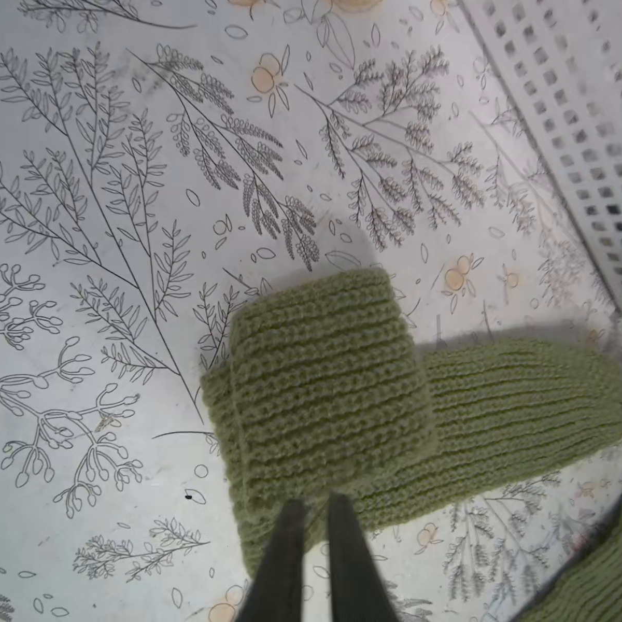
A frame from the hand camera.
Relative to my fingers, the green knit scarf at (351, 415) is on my right.
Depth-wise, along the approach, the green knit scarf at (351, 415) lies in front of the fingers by 5.1 centimeters.
